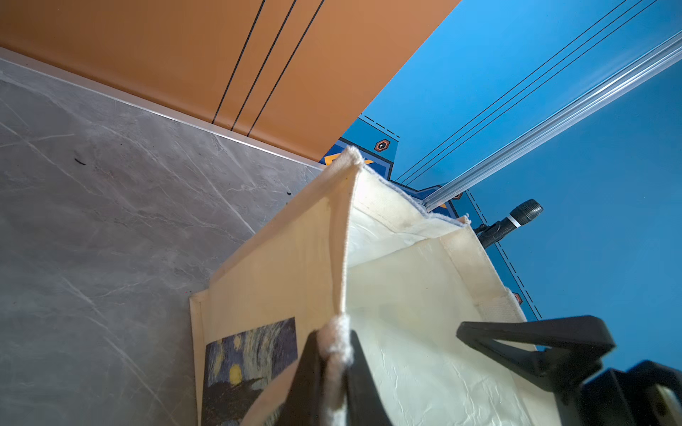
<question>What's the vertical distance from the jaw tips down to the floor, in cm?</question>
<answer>26.3</answer>
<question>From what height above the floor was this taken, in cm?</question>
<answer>34.6</answer>
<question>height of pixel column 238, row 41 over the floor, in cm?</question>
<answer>14.4</answer>
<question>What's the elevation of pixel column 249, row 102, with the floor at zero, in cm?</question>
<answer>5.3</answer>
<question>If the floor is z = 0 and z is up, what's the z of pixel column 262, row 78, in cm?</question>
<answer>10.9</answer>
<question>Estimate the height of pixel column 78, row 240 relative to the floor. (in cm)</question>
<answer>0.0</answer>
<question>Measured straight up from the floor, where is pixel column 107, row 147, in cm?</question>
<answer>0.0</answer>
